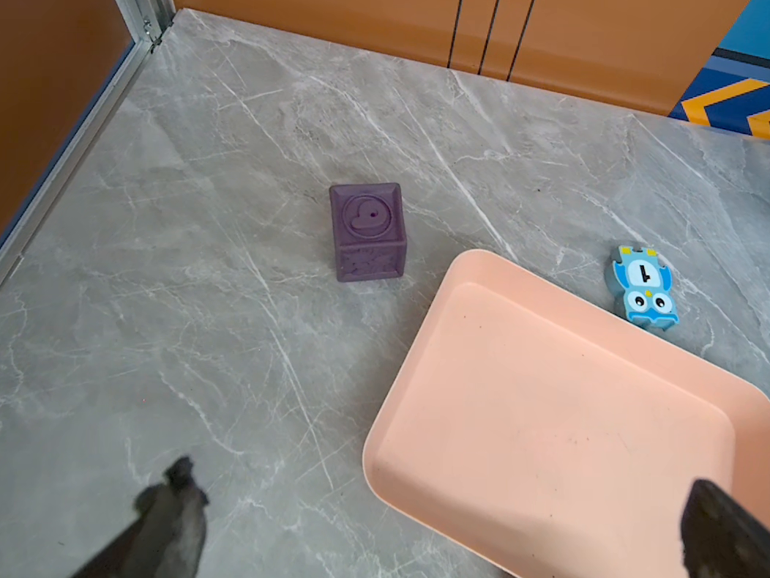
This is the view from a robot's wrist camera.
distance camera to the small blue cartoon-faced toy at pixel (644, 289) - 42cm
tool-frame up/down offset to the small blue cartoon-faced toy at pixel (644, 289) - 15cm down
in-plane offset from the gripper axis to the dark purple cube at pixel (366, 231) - 6cm left and 8cm down
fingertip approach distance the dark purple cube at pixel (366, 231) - 27cm
